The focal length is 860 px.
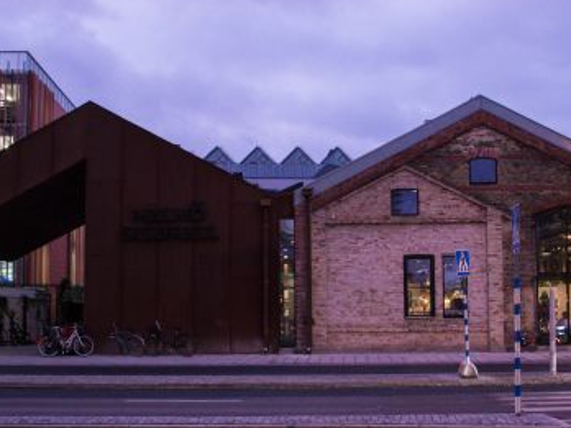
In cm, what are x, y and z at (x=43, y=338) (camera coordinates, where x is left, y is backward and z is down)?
(869, -3113, 449)

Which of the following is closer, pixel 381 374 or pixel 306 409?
pixel 306 409

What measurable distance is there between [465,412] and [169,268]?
18.5m

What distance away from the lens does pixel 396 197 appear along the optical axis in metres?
30.6

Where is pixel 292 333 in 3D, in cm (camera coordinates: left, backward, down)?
(-27, -3125, 438)

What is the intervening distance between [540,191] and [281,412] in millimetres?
19668

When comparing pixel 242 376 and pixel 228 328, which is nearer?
pixel 242 376

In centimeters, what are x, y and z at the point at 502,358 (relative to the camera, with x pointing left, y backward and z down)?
(-689, -2687, 458)

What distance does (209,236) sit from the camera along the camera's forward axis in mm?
30764

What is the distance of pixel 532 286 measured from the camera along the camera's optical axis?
1201 inches

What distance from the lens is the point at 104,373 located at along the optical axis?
23873 millimetres

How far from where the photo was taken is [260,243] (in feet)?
101

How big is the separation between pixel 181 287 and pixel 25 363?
5867mm

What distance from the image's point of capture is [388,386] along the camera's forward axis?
18.9m

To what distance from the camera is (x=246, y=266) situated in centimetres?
3056

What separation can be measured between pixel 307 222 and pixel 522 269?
26.1 ft

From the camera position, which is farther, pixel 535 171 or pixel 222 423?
pixel 535 171

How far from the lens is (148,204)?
31.1 metres

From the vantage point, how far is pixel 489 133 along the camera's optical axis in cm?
3142

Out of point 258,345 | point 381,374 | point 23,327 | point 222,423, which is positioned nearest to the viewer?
point 222,423

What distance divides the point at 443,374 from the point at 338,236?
10302mm

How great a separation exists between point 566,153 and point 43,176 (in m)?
18.9

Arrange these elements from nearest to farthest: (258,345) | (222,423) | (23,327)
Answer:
(222,423)
(258,345)
(23,327)
